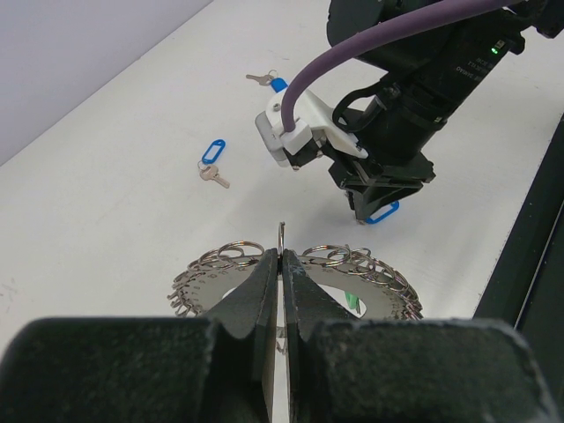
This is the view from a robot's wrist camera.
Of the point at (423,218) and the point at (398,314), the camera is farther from the point at (423,218).
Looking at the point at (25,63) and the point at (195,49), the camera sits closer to the point at (25,63).
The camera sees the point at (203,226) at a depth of 0.433 m.
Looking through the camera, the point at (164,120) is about 0.558 m away.
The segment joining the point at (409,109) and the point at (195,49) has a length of 0.542 m.
